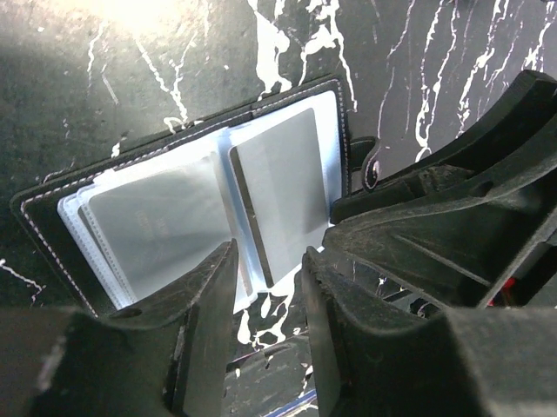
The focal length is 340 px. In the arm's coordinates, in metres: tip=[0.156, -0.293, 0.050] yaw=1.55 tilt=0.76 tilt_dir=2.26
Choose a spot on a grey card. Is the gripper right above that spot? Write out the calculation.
Grey card: at (277, 165)
Where the gripper would land: (239, 233)
Error right in the image ≈ 0.022 m
Error up in the image ≈ 0.030 m
Image right, in the arm's axes = (cos(yaw), sin(yaw)) = (cos(1.55), sin(1.55)) = (0.021, 1.000)
Image up, in the arm's axes = (-sin(yaw), cos(yaw)) = (-1.000, 0.021)
Move = error right × image right + error up × image up = 0.022 × (0.021, 1.000) + 0.030 × (-1.000, 0.021) = (-0.030, 0.023) m
Goal = tip + move = (0.156, -0.293) + (-0.030, 0.023) = (0.126, -0.270) m
Distance to move = √((-0.030)² + 0.023²) = 0.038 m
Lined up (within 0.02 m)? 0.038 ≥ 0.02, so no
